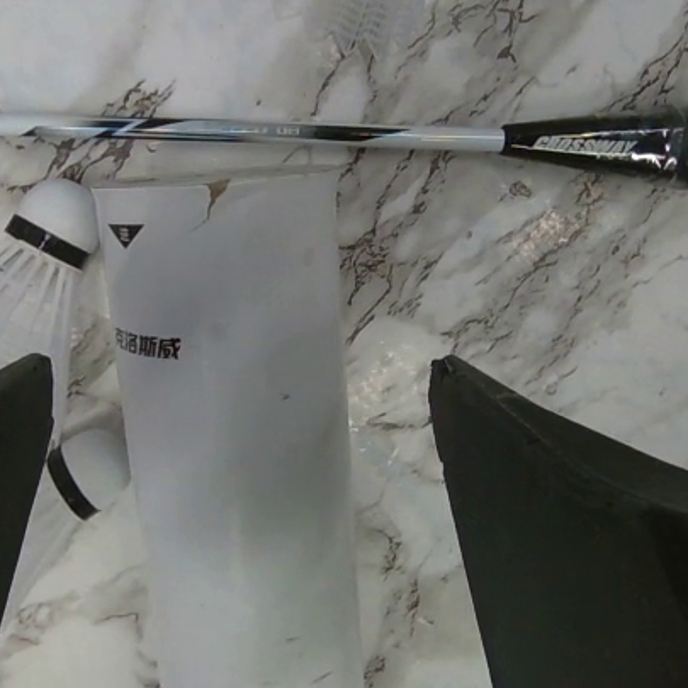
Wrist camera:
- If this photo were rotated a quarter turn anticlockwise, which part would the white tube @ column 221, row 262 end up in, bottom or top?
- bottom
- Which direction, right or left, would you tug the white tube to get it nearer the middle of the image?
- right
